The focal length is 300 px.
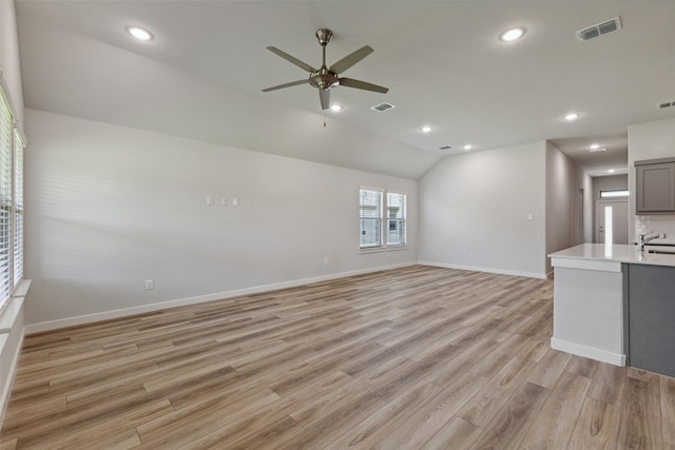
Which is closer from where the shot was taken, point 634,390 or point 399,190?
point 634,390

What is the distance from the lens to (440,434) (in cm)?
174

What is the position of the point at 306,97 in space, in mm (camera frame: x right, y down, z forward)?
(-446, -1829, 4230)

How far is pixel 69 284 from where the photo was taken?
355 cm

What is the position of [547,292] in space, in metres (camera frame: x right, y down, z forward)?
(3.70, 1.19, 5.20)

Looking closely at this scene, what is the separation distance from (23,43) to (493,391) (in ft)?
16.6

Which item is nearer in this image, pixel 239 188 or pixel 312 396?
pixel 312 396

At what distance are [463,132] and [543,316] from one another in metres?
3.64

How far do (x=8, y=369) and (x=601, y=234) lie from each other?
14.8 m

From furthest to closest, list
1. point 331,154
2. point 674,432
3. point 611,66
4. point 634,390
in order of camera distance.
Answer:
point 331,154 > point 611,66 > point 634,390 > point 674,432

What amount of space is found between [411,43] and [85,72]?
3.47 metres

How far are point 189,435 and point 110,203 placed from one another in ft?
10.8

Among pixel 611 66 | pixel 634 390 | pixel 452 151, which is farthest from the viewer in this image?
pixel 452 151

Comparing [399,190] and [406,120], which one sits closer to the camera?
[406,120]

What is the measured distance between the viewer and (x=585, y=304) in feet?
9.09

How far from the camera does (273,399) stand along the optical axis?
2088 millimetres

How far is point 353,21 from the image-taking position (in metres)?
2.58

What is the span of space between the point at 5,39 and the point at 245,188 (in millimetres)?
3164

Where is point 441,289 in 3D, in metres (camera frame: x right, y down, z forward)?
(1.92, 1.19, 5.45)

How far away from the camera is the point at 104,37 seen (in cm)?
287

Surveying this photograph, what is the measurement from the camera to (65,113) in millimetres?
3521

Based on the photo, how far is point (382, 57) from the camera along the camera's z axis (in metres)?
3.15

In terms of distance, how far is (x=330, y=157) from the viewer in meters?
6.19
